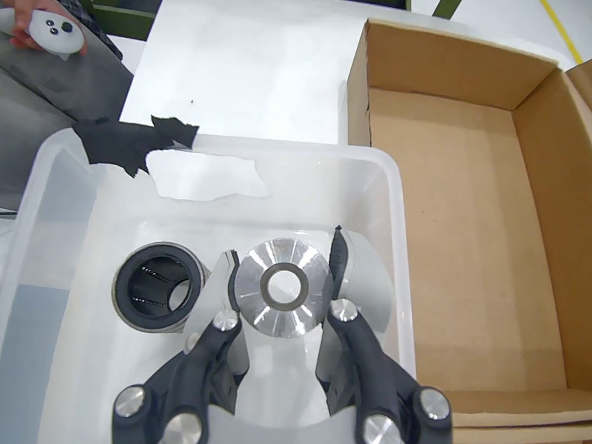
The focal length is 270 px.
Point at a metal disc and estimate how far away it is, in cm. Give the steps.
Location: (303, 309)
Edges: (269, 336), (296, 239)
Size in pixels = √((296 - 269)² + (336 - 239)²) = 101 px
Real size ≈ 4.2 cm
Depth = focal length · real size / size in pixels = 270 · 4.2 / 101 = 11.2 cm
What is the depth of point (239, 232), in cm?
23.3
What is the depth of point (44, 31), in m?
0.333
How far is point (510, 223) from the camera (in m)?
0.257
